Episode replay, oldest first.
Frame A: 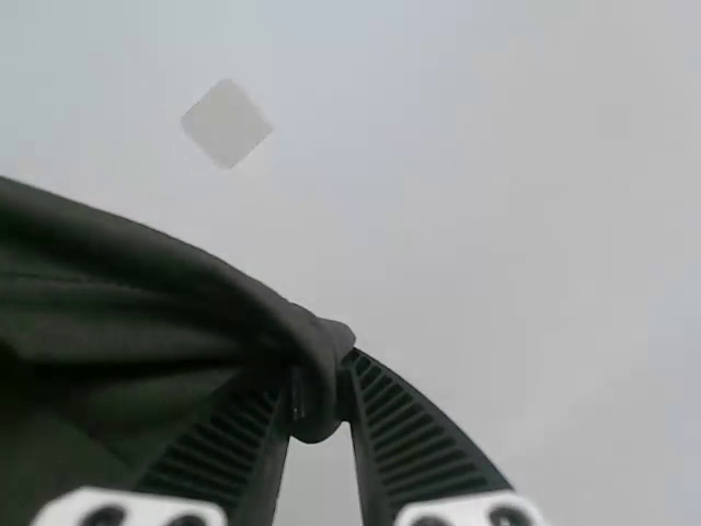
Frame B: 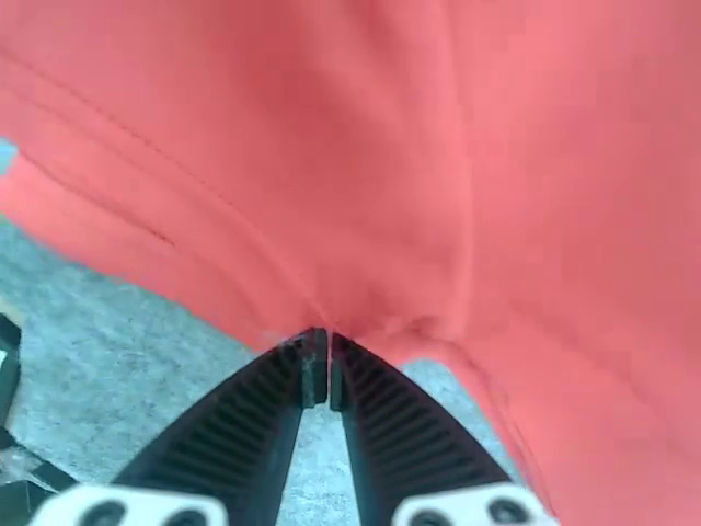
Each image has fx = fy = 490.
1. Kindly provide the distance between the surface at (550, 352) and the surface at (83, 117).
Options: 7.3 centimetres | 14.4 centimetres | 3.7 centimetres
14.4 centimetres
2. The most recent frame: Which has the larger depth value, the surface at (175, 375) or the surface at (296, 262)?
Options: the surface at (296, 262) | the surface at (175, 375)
the surface at (175, 375)
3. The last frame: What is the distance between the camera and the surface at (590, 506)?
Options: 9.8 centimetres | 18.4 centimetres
18.4 centimetres
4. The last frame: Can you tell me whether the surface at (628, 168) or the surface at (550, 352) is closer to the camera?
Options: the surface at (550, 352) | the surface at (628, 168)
the surface at (628, 168)
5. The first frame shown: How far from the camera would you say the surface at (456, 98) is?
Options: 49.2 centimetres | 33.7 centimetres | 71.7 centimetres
33.7 centimetres
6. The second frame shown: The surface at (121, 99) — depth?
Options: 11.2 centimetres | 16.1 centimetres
11.2 centimetres
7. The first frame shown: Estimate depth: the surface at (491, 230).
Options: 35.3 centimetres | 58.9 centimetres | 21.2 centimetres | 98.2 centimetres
35.3 centimetres
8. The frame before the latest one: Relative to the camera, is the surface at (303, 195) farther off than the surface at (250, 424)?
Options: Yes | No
Yes
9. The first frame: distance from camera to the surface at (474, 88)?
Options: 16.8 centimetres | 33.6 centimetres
33.6 centimetres
